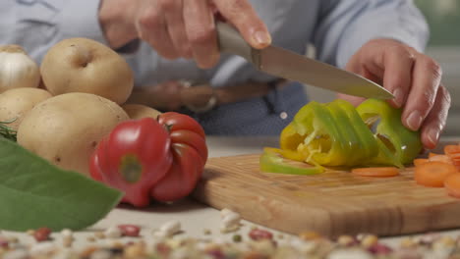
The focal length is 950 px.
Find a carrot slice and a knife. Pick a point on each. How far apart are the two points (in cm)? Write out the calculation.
Carrot slice: at (376, 172), depth ≈ 73.9 cm
Knife: at (299, 67), depth ≈ 79.8 cm
Difference in the image plane ≈ 10.2 cm
Depth difference = 79.8 - 73.9 = 5.9 cm
Straight-line distance = √(difference in the image plane² + depth difference²) = √(10.2² + 5.9²) = 11.8 cm
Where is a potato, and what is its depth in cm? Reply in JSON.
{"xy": [69, 129], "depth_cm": 68.9}
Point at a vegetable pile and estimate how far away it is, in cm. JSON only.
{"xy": [345, 138], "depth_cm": 77.5}
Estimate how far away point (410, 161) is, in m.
0.823
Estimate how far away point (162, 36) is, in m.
0.869
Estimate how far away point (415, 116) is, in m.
0.813
